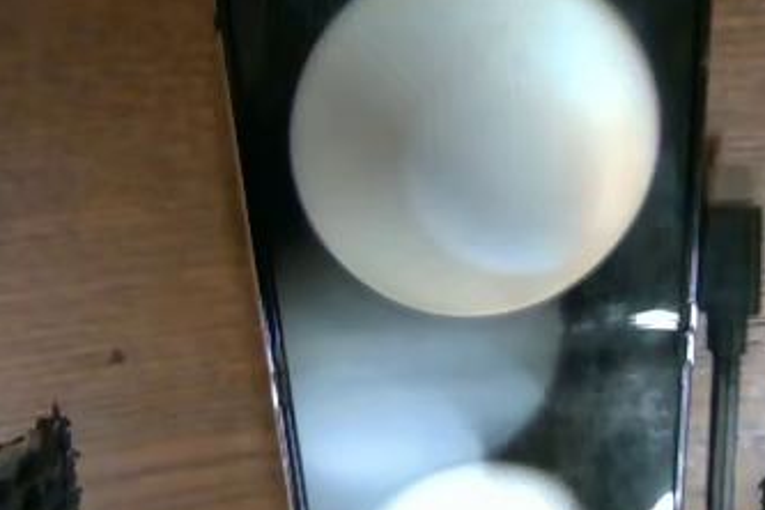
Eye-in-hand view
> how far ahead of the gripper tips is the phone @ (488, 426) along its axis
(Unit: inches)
~1.3 in
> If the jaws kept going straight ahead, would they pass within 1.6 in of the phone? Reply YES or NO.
YES
